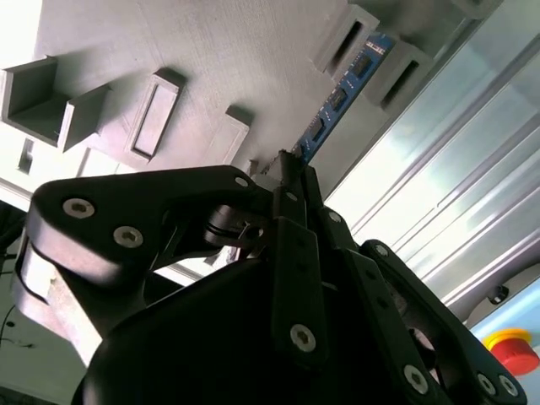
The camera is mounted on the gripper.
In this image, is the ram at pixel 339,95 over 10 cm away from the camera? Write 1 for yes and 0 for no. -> 1
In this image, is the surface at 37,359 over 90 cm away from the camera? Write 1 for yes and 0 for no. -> 1
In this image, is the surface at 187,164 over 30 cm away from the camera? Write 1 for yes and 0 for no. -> 0
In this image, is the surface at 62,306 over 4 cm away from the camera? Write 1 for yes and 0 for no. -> 1
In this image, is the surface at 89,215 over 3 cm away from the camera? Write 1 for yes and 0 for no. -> 1
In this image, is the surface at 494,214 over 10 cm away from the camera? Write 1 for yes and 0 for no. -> 1
